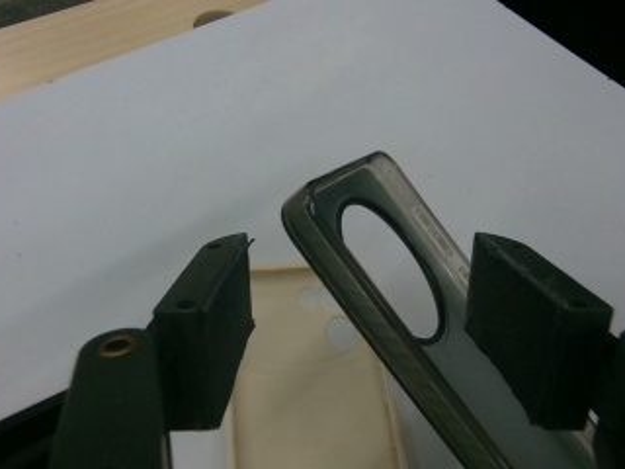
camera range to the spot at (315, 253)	0.10 m.
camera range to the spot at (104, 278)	0.23 m.
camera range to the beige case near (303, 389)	0.21 m.
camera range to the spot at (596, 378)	0.07 m.
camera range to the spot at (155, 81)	0.31 m.
